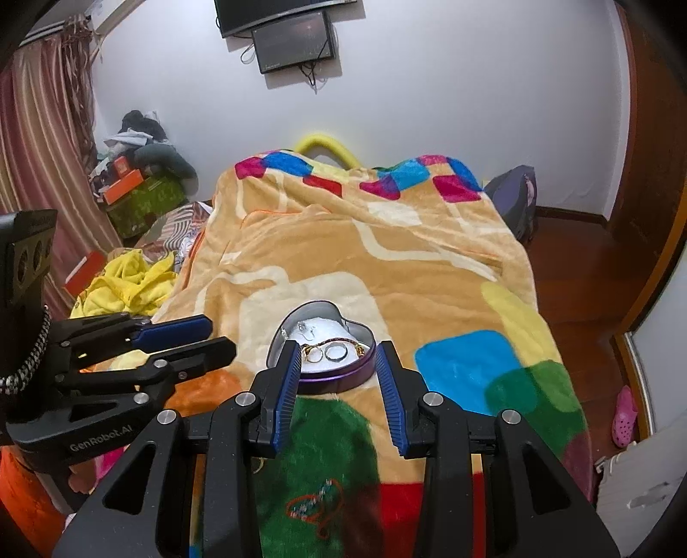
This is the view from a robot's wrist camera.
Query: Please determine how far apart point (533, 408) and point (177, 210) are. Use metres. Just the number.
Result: 1.349
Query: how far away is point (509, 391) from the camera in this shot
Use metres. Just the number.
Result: 0.187
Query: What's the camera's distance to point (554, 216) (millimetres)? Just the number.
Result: 1289
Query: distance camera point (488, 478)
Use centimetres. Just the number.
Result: 5.3
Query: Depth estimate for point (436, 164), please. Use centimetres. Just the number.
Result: 64.5
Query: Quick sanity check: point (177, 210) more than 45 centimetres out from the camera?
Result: yes
